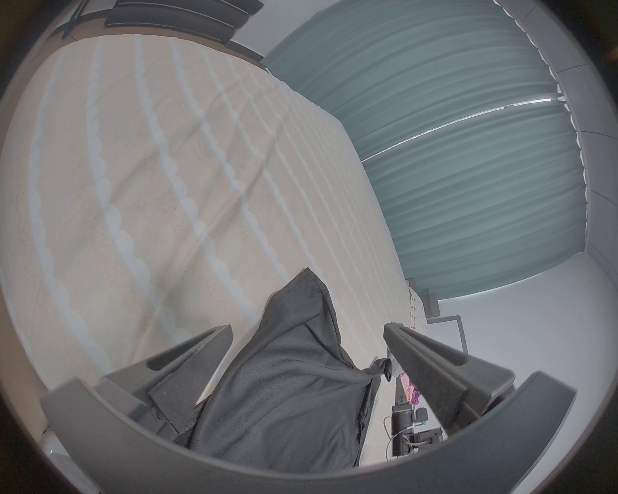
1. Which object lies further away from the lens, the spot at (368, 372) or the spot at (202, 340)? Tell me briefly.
The spot at (368, 372), by depth.
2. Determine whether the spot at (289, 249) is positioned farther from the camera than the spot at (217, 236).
Yes.
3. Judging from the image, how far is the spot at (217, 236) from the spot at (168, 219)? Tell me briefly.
Estimated: 5.7 centimeters.
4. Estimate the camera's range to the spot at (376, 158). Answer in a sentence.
The depth is 128.1 centimeters.
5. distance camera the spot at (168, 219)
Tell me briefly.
Estimated at 13.5 centimeters.
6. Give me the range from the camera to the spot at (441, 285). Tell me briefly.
Close to 150.2 centimeters.
